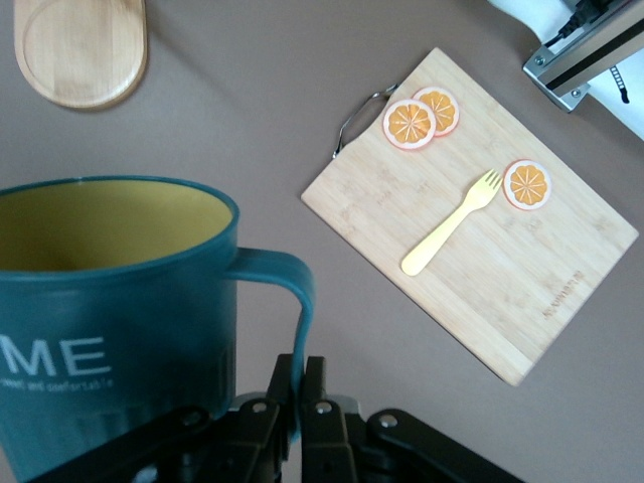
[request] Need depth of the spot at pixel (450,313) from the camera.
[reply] 44.2 cm
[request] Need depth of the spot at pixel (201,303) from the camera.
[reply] 12.4 cm
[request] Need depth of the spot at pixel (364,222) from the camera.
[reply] 43.7 cm
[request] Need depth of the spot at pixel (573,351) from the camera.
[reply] 46.7 cm
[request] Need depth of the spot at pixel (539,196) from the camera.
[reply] 44.8 cm
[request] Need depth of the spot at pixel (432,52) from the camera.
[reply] 44.8 cm
